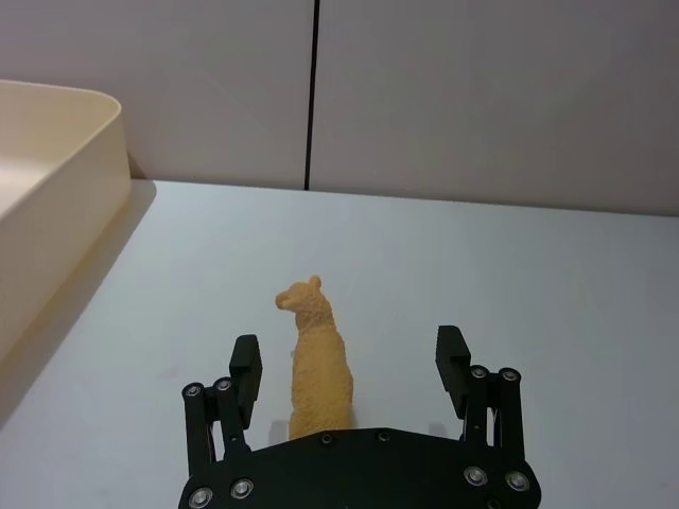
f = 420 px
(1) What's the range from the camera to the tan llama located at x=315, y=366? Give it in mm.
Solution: 192 mm
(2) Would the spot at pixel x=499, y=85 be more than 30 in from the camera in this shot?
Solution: no
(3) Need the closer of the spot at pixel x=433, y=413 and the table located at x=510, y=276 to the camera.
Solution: the spot at pixel x=433, y=413
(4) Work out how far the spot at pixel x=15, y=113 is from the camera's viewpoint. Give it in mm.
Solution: 351 mm
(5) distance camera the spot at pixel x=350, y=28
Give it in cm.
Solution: 34.0 cm
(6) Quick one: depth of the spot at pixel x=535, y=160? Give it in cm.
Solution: 42.5 cm
